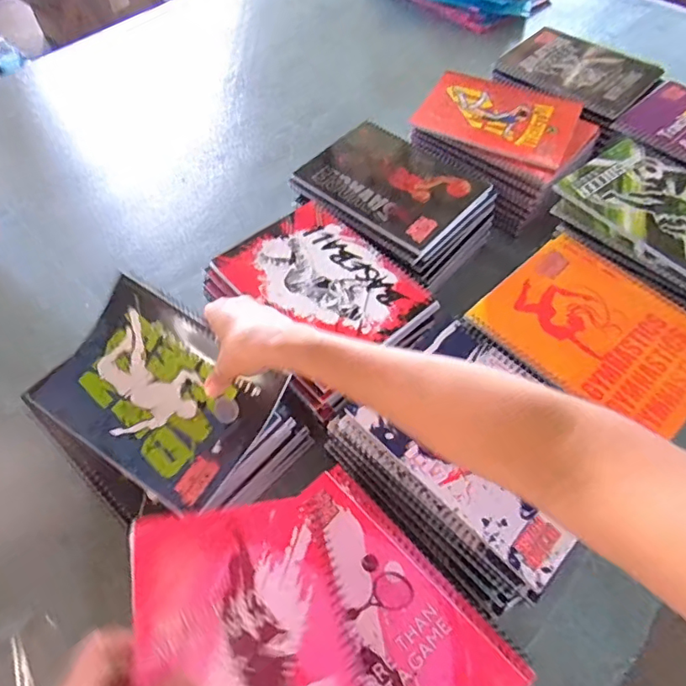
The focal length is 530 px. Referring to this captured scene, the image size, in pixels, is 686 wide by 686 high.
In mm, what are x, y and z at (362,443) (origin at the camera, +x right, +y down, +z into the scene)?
(16, 86, 470)

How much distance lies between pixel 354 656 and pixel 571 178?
556mm

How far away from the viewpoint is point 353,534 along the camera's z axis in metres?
0.430

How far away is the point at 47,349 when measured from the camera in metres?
0.598

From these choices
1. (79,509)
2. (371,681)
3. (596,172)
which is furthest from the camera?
(596,172)

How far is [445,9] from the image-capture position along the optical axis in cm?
109.2

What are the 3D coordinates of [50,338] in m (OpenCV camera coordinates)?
(-0.349, -0.006, 0.608)

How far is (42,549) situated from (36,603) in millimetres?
44

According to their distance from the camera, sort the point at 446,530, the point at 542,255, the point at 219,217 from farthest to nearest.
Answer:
1. the point at 219,217
2. the point at 542,255
3. the point at 446,530

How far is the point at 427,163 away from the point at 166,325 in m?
0.382

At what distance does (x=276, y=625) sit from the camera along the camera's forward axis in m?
0.374

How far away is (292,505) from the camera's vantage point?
419 millimetres

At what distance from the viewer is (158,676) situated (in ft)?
1.042

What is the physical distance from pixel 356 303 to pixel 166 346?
7.48 inches

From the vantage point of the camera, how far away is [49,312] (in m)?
0.631

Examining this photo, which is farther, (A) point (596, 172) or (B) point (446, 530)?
(A) point (596, 172)

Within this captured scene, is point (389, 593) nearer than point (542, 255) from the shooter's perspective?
Yes

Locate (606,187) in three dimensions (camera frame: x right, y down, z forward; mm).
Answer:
(313, -188, 637)

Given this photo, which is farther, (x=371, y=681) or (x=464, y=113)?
(x=464, y=113)

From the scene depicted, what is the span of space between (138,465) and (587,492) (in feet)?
1.107

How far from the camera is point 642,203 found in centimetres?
62.9

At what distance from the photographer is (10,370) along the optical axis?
585mm

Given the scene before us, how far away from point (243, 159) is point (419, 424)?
1.962ft
